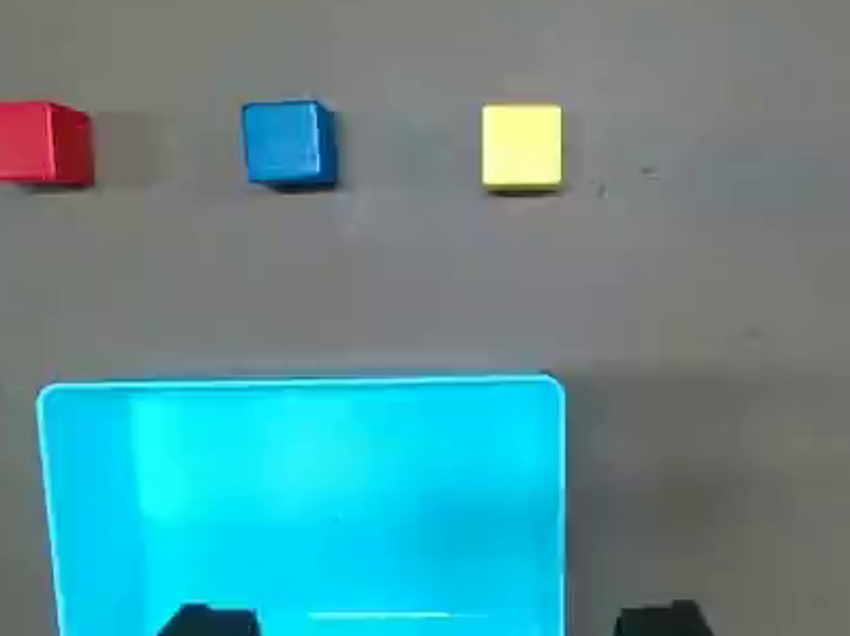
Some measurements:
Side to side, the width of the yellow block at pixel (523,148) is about 5.2cm.
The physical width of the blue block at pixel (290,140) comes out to 6.0cm.
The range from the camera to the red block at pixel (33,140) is 52.8cm.
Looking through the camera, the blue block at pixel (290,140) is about 52.3cm away.
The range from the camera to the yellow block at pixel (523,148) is 52.1cm.
